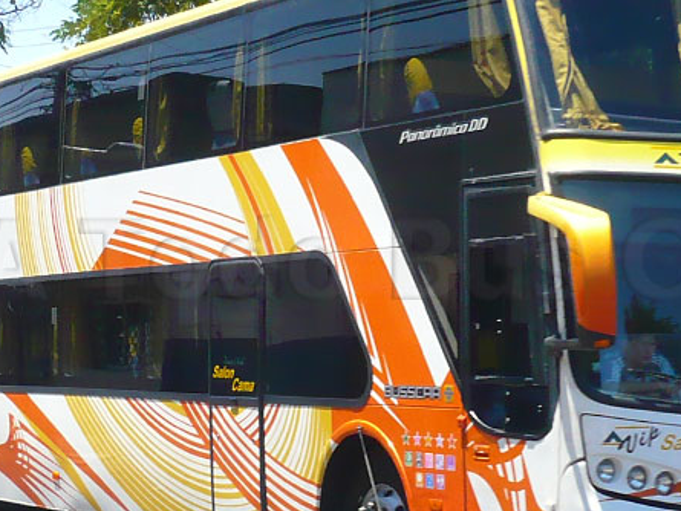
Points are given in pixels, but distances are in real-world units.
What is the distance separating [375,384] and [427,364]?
690 mm

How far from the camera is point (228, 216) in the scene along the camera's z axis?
41.1 ft

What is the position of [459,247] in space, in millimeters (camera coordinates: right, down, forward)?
(712, -50, 9931)

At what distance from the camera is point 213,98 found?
1287 centimetres

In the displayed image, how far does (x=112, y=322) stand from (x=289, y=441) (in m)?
2.89

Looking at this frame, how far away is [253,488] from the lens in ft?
40.3

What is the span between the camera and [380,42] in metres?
11.0

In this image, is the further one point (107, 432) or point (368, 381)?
point (107, 432)

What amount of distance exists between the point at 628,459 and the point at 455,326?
150 cm

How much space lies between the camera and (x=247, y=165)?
40.4ft

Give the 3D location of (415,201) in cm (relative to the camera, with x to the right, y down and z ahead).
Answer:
(47, -34, 1039)

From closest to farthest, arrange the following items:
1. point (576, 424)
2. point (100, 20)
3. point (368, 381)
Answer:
point (576, 424), point (368, 381), point (100, 20)

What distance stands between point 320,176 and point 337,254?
1.93ft

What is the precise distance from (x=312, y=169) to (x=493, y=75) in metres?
2.16

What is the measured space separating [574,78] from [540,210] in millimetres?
926

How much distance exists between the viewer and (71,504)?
1514 centimetres

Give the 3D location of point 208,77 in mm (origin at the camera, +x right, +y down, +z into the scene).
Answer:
(-1013, -1375, 12926)

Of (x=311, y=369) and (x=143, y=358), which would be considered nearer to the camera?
(x=311, y=369)

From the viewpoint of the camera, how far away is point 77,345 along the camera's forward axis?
48.3ft

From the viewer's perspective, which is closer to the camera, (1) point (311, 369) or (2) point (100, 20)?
(1) point (311, 369)

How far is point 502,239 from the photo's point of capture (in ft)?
31.3

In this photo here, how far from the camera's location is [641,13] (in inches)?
385

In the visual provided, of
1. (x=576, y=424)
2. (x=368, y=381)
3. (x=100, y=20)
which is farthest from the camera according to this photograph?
(x=100, y=20)
